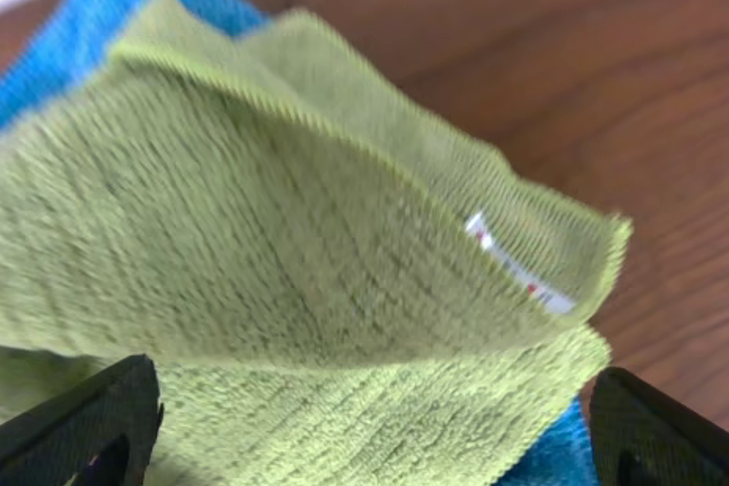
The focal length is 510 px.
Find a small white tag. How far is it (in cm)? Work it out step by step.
Pixel: (556, 302)
Endpoints: (469, 218), (567, 311)
Span in pixels = √((567 - 469)² + (311 - 218)²) = 135 px
Actual span ≈ 3.8 cm
Depth = focal length × actual span / span in pixels = 510 × 3.8 / 135 = 14.4 cm
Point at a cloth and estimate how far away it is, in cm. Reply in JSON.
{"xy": [222, 203], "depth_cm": 13.5}
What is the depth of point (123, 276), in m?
0.12
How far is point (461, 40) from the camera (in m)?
0.19
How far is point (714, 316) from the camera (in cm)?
16.8
